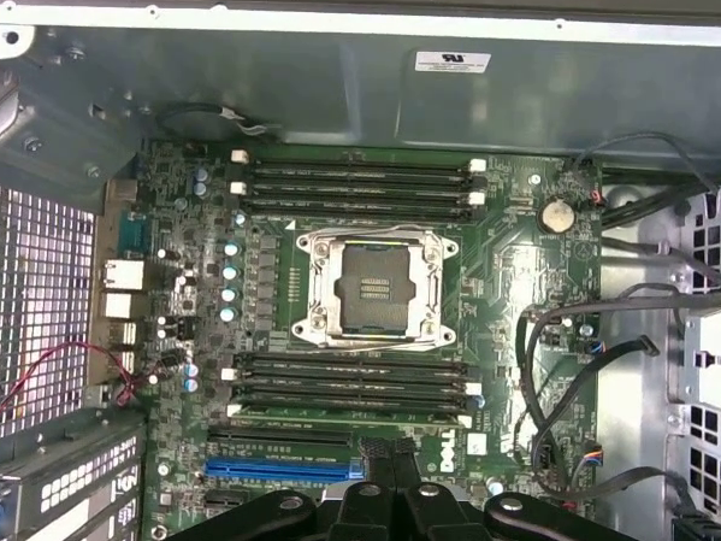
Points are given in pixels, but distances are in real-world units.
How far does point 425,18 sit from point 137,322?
0.794 feet

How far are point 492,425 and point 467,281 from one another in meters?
0.093

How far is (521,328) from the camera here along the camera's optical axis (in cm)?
30.0

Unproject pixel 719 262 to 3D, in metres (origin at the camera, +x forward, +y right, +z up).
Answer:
(0.284, 0.219, 0.005)

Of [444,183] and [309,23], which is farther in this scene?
[444,183]

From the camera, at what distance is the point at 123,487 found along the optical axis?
28.0cm

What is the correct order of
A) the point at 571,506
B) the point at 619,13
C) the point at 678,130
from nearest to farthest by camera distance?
the point at 619,13, the point at 678,130, the point at 571,506

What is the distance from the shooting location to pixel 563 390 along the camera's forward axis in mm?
295

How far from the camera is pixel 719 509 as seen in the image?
0.270 m

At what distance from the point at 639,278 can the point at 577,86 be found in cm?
16.3

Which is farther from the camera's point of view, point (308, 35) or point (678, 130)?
point (678, 130)

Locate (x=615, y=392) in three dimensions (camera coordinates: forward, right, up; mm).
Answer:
(309, 170, -81)

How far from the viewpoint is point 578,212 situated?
30.4 centimetres

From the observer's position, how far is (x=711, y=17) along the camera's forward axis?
0.522 ft

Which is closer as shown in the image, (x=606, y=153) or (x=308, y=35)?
(x=308, y=35)

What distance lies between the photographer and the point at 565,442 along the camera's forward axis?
29.3cm

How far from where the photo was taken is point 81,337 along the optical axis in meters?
0.268

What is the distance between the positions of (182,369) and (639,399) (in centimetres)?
30.2

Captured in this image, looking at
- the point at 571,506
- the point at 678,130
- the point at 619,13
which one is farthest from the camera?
the point at 571,506

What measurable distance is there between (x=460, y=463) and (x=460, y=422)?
3.3cm

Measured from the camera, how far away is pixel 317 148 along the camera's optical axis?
0.313 metres

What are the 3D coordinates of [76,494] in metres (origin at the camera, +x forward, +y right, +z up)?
(0.233, -0.142, -0.112)

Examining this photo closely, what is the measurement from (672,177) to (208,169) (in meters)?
0.312
